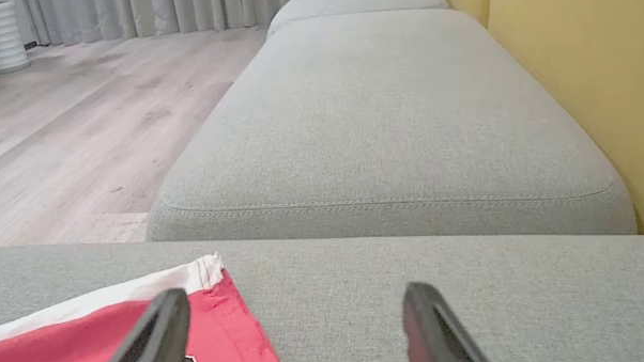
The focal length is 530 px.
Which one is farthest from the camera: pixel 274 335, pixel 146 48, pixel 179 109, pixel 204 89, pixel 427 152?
pixel 146 48

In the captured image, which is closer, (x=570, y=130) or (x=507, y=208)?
(x=507, y=208)

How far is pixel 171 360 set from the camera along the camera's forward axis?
0.305 ft

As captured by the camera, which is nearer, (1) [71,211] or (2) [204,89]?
(1) [71,211]

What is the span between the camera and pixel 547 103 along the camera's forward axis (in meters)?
0.789

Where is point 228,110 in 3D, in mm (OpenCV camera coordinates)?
(-150, -111, 866)

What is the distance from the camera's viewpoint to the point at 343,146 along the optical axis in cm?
66.6

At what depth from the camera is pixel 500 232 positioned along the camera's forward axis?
0.573m

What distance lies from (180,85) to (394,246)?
2.255m

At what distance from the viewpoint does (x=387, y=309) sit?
0.337 meters

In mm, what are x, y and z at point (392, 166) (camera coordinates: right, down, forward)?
(80, -15, 621)

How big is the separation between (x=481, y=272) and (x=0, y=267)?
400 millimetres

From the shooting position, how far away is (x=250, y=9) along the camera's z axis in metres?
3.766

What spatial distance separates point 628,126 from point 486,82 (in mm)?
248

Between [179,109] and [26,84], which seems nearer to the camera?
[179,109]

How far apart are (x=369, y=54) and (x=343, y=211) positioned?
55.1 centimetres

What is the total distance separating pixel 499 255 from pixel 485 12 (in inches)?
52.20

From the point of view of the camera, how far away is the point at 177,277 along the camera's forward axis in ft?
1.148

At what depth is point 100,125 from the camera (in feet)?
6.781

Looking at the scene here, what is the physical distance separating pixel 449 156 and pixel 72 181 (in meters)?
1.341

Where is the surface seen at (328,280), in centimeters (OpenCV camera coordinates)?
(0.5, 7.2, 37.4)

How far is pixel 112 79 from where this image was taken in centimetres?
275.8

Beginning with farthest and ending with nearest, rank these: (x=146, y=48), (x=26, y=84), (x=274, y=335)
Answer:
(x=146, y=48), (x=26, y=84), (x=274, y=335)
